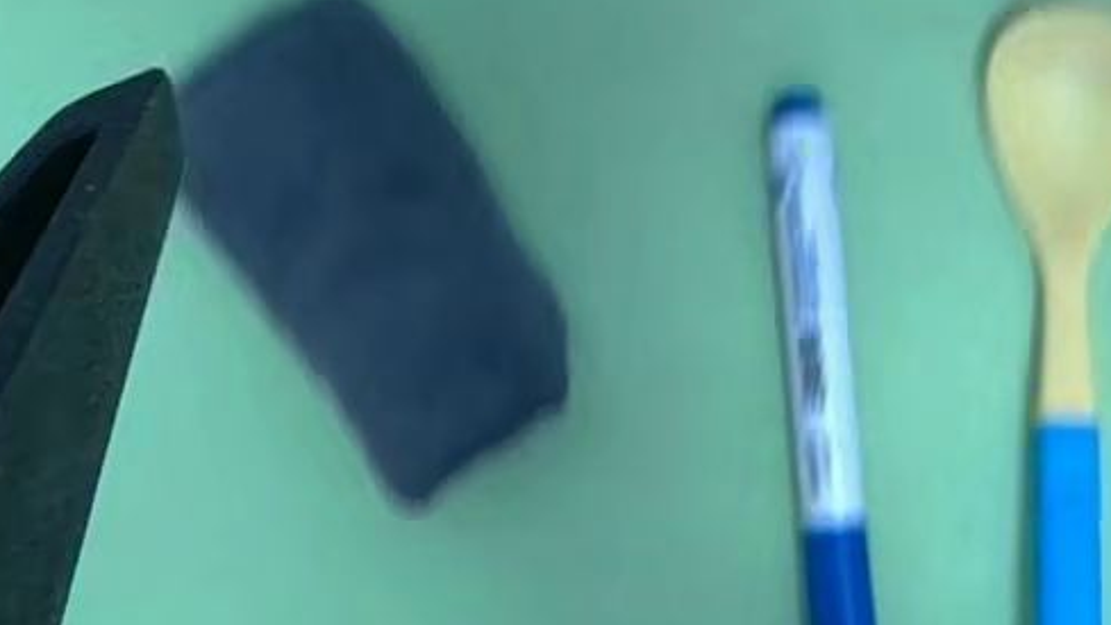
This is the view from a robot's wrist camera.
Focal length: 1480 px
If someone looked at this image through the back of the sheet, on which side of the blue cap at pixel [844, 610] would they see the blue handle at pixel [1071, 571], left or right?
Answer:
Left.
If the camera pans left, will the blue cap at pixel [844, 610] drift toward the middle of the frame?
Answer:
No.
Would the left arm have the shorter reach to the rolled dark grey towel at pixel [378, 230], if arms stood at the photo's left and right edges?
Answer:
Yes.
